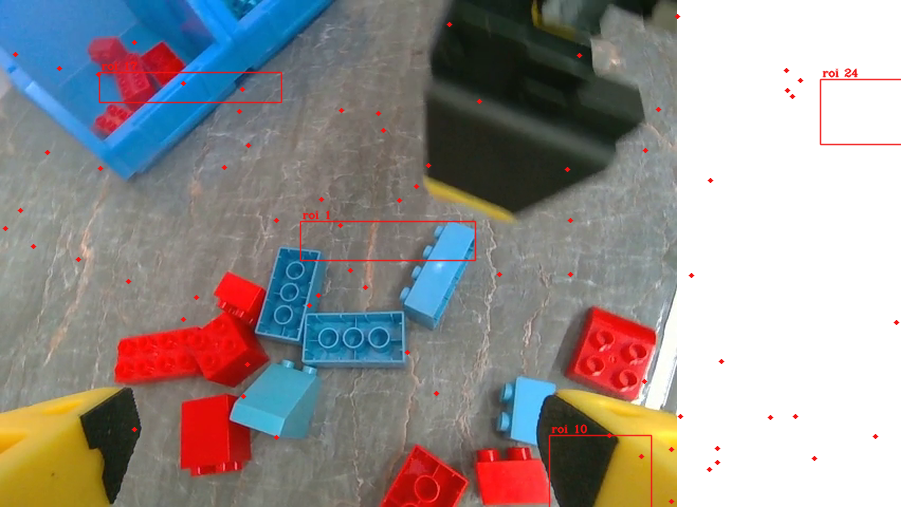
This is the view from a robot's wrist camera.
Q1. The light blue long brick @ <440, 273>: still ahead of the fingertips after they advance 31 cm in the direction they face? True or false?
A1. False.

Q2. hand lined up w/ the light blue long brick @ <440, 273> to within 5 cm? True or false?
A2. False.

